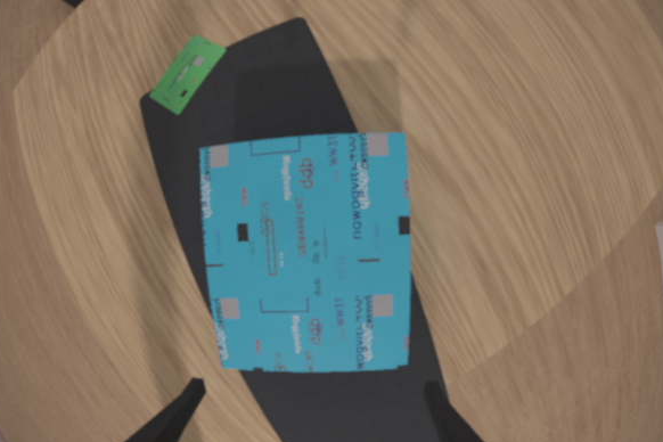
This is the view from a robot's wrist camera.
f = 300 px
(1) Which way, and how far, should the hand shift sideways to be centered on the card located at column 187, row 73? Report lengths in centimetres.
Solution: Left 14.8 cm.
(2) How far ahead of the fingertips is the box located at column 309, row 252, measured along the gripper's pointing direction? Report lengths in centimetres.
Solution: Approx. 10.4 cm.
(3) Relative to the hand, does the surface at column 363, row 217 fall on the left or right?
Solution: Right.
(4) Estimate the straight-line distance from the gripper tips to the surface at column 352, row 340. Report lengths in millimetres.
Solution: Approx. 105 mm.
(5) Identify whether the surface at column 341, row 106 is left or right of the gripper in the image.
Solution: Right.
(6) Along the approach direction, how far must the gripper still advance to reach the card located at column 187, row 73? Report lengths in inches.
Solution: Approx. 7.4 in.
